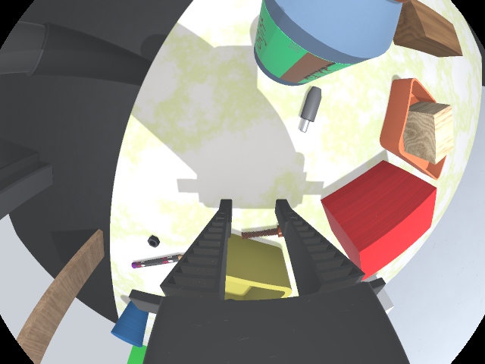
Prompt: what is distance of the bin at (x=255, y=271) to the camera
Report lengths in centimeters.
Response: Estimated at 13.8 cm.

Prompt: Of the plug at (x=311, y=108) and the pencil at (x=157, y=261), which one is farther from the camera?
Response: My answer is the pencil.

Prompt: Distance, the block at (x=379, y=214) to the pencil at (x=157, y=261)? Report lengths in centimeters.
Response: approx 24.3 cm

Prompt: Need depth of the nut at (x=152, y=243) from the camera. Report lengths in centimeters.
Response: 17.9 cm, roughly.

